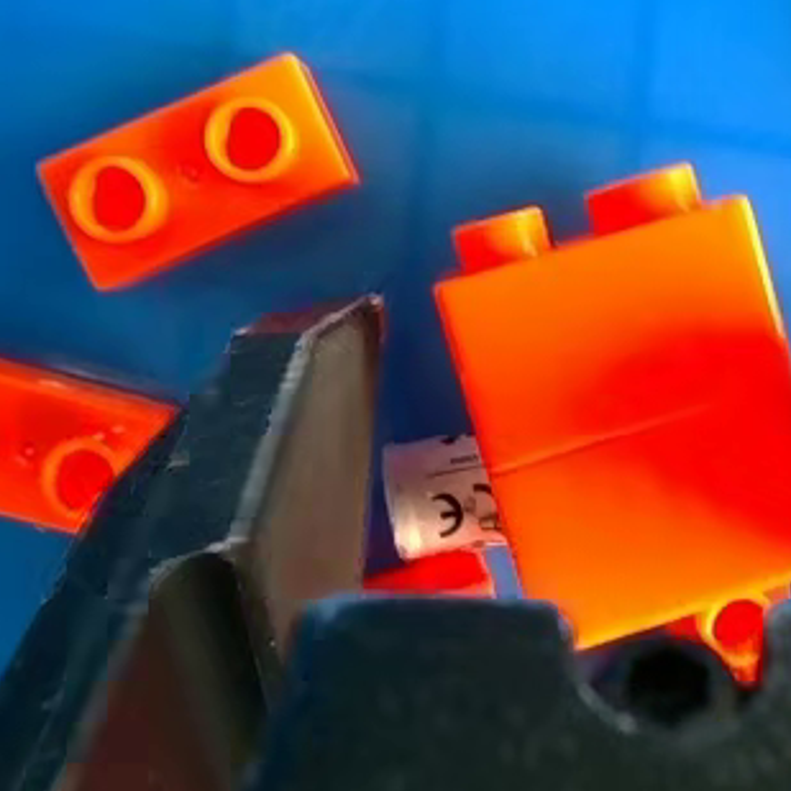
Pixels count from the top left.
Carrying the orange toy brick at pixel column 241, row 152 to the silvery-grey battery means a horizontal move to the right in the frame.
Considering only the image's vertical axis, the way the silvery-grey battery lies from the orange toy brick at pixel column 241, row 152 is down.
